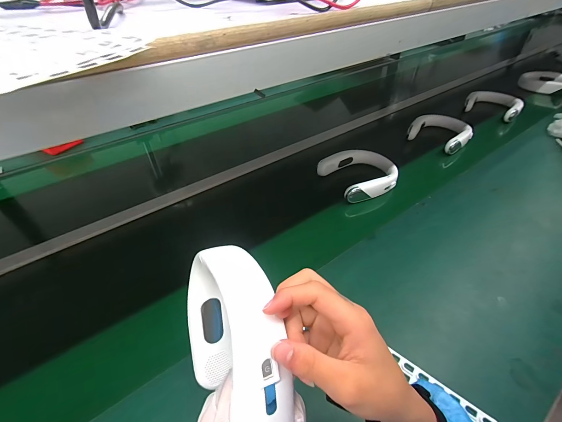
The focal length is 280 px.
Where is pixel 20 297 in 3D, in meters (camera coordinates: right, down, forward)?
(-0.580, 0.193, 0.631)

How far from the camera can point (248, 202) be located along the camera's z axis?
0.96 meters

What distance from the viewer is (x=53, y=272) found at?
68.7 centimetres

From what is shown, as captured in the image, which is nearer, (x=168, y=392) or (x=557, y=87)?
(x=168, y=392)

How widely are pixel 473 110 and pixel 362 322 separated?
135.4 cm

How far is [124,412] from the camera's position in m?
0.41

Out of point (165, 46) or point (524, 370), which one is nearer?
point (165, 46)

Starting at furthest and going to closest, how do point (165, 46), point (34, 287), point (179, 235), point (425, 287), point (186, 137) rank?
1. point (186, 137)
2. point (179, 235)
3. point (34, 287)
4. point (425, 287)
5. point (165, 46)

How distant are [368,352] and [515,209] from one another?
2.398 ft

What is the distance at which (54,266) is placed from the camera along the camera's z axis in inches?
27.09

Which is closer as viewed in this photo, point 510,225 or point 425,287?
point 425,287

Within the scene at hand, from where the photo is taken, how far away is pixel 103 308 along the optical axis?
745mm

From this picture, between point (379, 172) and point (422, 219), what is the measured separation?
222 millimetres

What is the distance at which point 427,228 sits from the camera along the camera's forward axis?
2.176 feet

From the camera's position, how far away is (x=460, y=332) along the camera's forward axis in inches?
19.52

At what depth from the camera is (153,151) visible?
1.20 m

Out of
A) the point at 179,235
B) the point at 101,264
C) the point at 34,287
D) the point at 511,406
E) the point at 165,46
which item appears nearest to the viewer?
the point at 165,46

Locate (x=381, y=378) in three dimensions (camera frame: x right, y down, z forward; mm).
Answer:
(71, 118, 199)

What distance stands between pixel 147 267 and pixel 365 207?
65.8 centimetres

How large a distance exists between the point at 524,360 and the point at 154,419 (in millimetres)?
577

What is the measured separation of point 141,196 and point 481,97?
1535 mm

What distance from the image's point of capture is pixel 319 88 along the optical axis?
5.233 ft

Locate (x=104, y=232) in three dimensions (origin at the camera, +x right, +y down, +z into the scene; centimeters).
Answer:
(-47.8, 5.9, 76.8)
